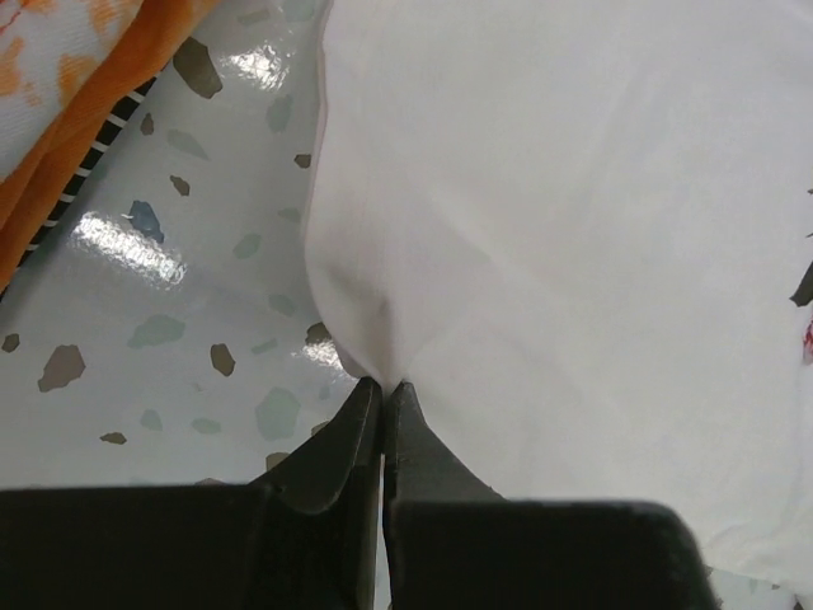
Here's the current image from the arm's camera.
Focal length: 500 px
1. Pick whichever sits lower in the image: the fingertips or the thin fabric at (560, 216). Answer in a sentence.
The fingertips are lower in the image.
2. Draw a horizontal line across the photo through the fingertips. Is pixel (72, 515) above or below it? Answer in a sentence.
In the photo, pixel (72, 515) is below the fingertips.
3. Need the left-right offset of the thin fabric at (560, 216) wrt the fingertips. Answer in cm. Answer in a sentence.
To line the gripper up with the thin fabric at (560, 216), it needs to move 7.2 cm right.
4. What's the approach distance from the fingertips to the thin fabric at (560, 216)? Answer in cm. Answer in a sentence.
Counting only the direction the gripper points, the thin fabric at (560, 216) is ahead of the jaw tips by 9.1 cm.
